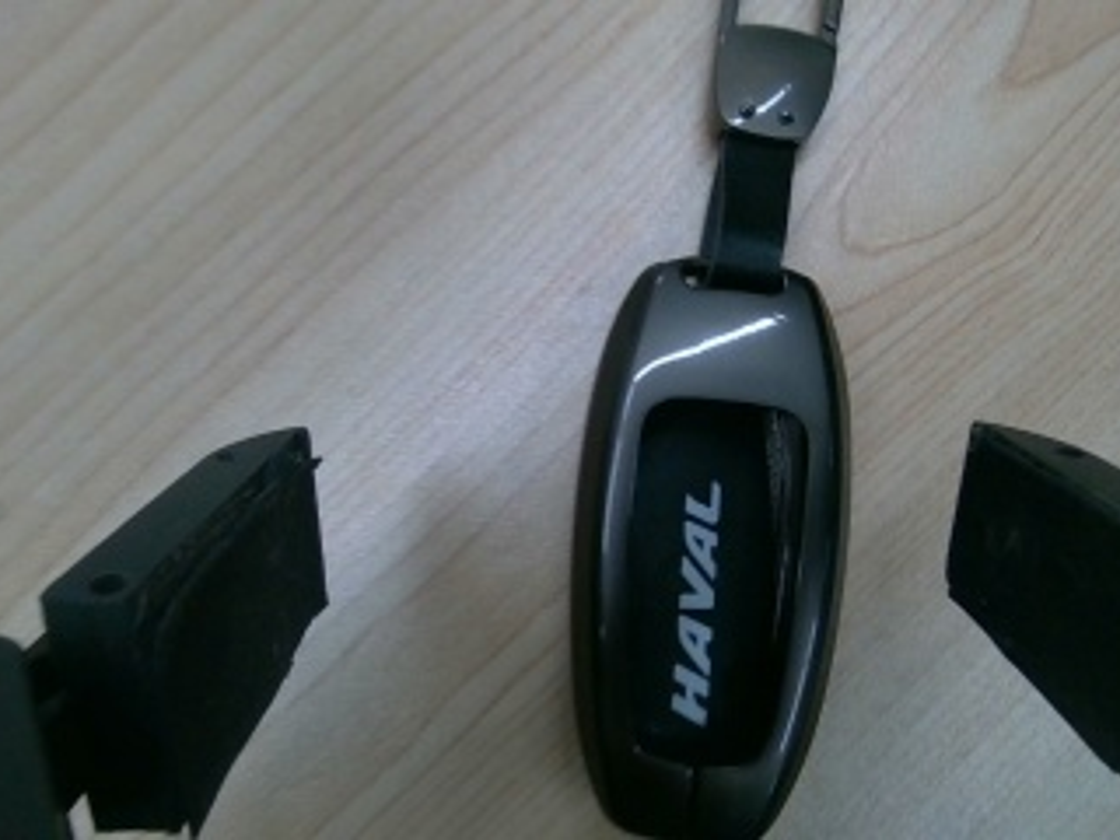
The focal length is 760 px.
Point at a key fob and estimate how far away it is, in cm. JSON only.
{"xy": [712, 491], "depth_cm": 11.5}
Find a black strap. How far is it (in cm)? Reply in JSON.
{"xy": [743, 236], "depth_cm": 12.3}
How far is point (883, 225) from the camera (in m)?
0.13
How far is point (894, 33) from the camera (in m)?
0.14
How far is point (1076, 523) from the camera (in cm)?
7.6
